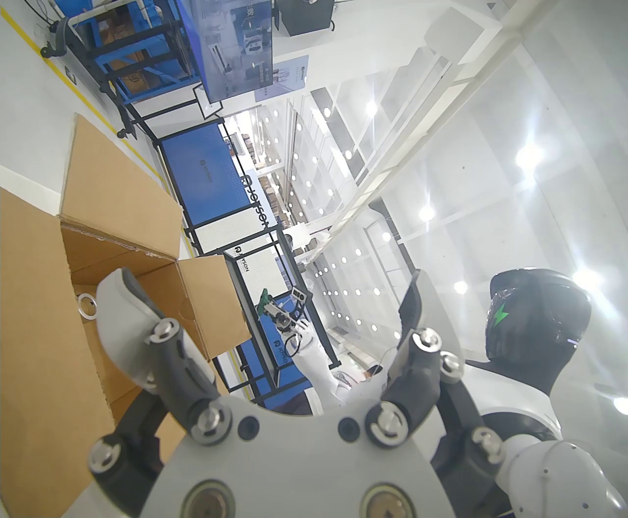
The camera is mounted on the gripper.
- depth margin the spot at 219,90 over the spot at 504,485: 2.24 meters
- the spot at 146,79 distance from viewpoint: 2.50 meters
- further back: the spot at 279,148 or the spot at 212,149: the spot at 279,148
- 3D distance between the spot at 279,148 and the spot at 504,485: 6.65 meters
